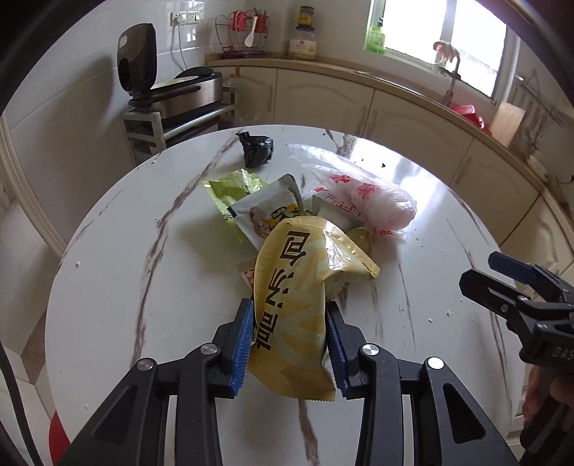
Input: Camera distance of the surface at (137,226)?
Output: 19.4 centimeters
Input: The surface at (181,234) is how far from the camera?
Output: 19.0 centimeters
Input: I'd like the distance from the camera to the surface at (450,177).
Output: 70.2 centimeters
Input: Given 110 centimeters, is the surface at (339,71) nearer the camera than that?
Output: yes
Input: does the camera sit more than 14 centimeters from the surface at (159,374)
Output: no
